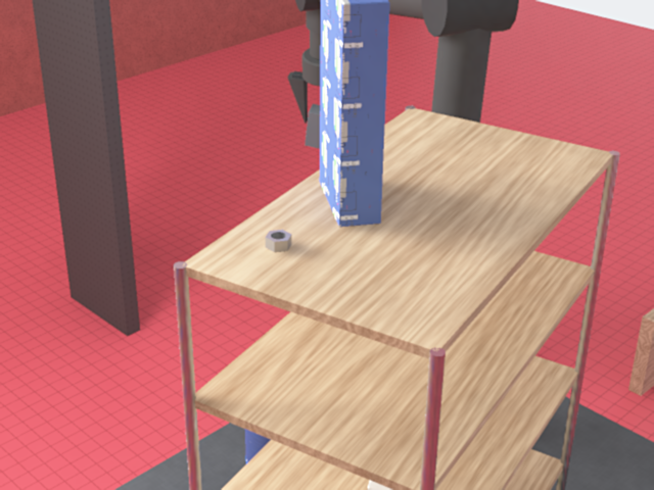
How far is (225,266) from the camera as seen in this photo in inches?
32.09

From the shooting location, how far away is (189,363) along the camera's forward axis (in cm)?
85.8

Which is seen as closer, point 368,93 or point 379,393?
point 368,93

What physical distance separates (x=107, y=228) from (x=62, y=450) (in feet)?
2.04

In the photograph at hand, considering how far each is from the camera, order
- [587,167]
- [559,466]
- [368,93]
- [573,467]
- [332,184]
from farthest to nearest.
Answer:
1. [573,467]
2. [559,466]
3. [587,167]
4. [332,184]
5. [368,93]

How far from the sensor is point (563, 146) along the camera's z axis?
1030 mm

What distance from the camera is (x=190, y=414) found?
34.77 inches

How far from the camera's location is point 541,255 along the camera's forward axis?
1.10 meters

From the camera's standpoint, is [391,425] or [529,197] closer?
[391,425]

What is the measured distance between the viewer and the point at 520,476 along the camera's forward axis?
1187mm

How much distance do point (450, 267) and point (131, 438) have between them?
1.89 metres

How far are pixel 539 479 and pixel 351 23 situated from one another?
2.071ft

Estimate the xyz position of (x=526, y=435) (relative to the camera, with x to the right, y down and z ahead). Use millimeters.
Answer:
(203, 194, 1047)

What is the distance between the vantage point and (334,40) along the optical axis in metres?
0.82

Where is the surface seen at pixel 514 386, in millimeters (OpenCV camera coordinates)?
(204, 154, 1119)

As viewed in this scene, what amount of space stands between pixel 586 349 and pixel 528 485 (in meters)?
0.17

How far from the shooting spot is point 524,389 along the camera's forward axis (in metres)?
1.11
